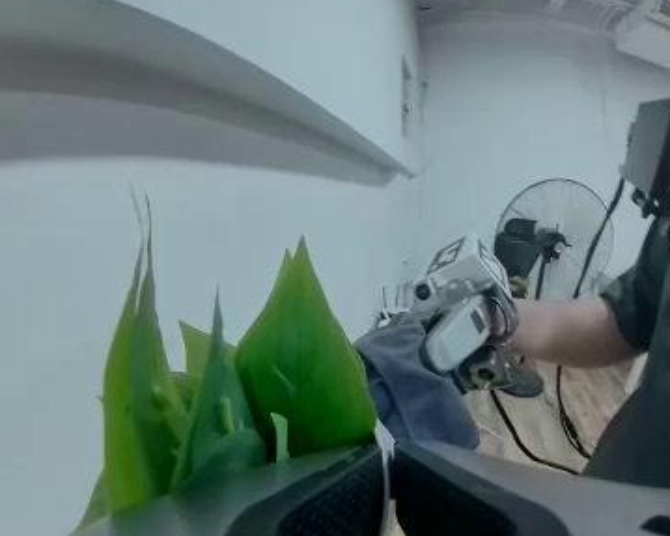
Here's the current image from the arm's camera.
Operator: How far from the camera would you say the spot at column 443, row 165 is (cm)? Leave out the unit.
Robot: 232.5
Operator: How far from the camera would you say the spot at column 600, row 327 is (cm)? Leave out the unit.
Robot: 26.1
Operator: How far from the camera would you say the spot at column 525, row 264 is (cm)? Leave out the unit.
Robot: 184.6
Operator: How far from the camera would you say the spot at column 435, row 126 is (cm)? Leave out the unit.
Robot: 229.8
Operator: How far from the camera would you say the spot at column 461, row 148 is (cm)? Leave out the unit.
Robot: 222.4
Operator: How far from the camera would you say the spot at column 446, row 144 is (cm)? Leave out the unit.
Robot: 228.2
